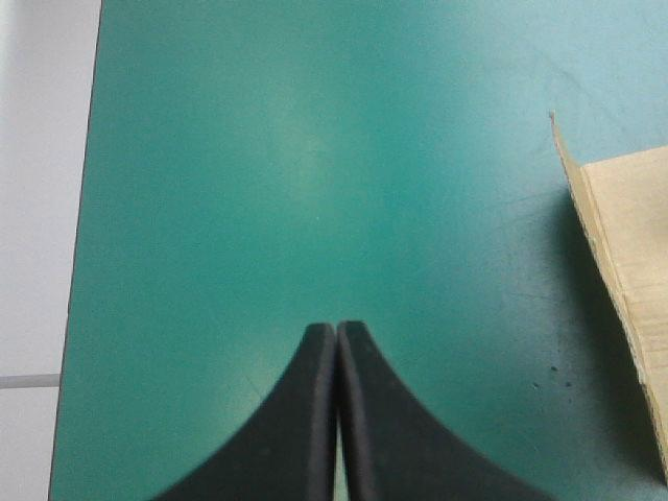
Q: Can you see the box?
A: yes
